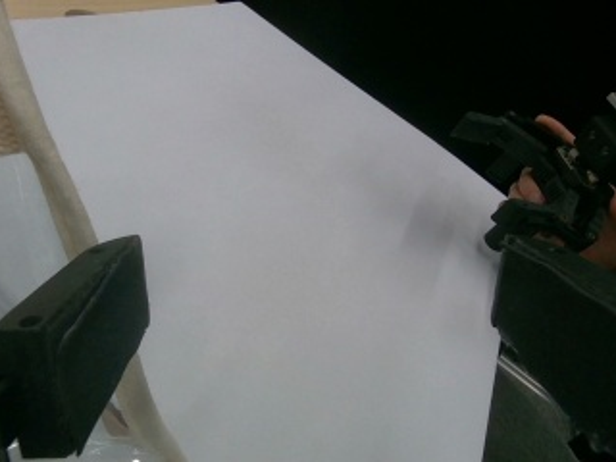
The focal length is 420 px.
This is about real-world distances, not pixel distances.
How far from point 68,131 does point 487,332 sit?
1.226ft

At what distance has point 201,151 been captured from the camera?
0.347 metres

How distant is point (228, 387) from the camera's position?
228 millimetres

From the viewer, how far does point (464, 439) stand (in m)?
0.285

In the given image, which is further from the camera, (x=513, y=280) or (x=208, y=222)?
(x=208, y=222)

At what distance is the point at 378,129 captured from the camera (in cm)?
53.1

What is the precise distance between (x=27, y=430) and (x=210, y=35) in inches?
20.10

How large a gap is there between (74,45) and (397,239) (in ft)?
1.117

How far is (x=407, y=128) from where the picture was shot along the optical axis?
571mm

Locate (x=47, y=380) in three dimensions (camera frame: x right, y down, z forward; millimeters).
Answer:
(-38, 22, 58)

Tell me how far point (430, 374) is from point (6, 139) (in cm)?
29.2

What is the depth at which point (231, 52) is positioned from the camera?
0.488 metres

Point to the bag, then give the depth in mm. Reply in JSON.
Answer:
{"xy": [45, 164], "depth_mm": 99}

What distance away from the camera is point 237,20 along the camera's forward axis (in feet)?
1.814

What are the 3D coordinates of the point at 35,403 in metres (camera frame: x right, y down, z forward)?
(-0.040, 0.025, 0.058)

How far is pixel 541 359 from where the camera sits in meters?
0.082

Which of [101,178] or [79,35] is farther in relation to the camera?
[79,35]

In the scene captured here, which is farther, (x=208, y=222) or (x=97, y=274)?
(x=208, y=222)
